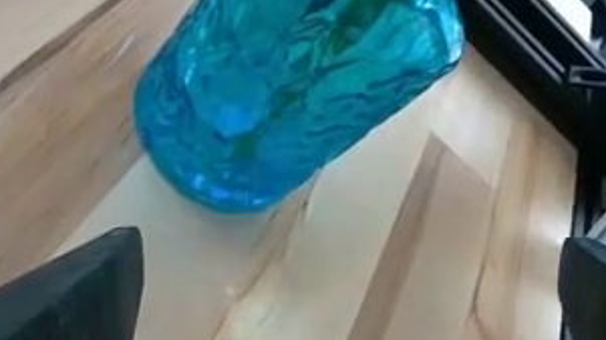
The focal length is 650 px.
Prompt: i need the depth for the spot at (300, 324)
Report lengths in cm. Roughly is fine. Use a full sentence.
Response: The distance from the camera to the spot at (300, 324) is 21cm.

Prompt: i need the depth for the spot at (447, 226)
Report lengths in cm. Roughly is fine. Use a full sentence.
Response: The distance from the camera to the spot at (447, 226) is 27cm.

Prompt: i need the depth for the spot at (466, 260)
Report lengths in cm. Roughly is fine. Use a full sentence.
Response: The distance from the camera to the spot at (466, 260) is 27cm.

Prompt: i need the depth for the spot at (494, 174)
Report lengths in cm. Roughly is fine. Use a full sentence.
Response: The distance from the camera to the spot at (494, 174) is 31cm.

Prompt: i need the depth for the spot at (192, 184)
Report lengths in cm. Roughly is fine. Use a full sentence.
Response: The distance from the camera to the spot at (192, 184) is 20cm.

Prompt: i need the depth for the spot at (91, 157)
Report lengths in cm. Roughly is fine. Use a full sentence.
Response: The distance from the camera to the spot at (91, 157) is 19cm.

